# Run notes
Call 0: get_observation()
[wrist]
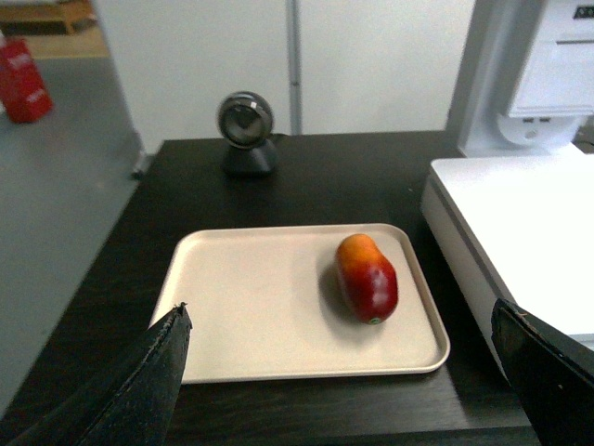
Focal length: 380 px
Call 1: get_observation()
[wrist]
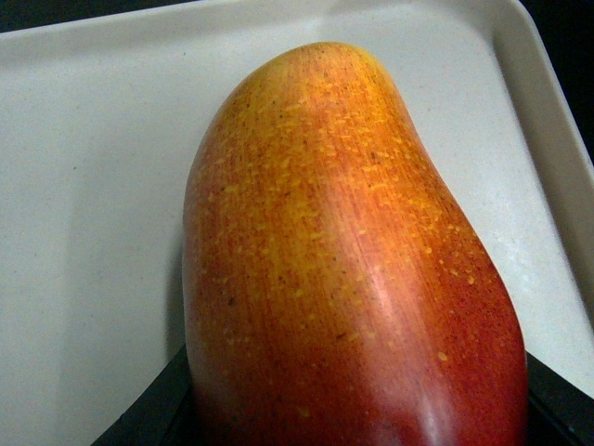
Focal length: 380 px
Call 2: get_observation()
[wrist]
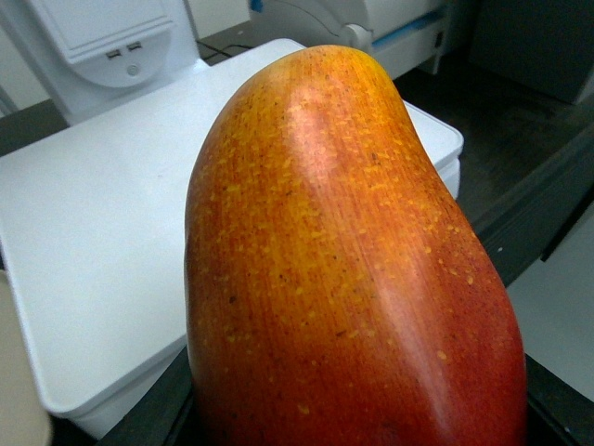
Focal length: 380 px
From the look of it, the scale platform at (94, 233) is 27.9 centimeters from the camera.
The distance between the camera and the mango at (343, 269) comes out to 5.9 centimeters.
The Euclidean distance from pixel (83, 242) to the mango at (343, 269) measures 27.6 centimeters.
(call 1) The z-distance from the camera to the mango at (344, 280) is 5.7 centimeters.
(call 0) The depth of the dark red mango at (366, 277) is 37.6 centimeters.
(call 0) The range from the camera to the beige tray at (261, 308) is 41.6 centimeters.
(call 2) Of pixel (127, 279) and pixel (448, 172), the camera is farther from pixel (448, 172).
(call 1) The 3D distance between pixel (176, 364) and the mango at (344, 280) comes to 4.1 centimeters.
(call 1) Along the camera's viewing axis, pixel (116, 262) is 11.6 centimeters out.
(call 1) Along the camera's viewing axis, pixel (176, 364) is 7.4 centimeters out.
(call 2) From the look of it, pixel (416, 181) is 7.0 centimeters from the camera.
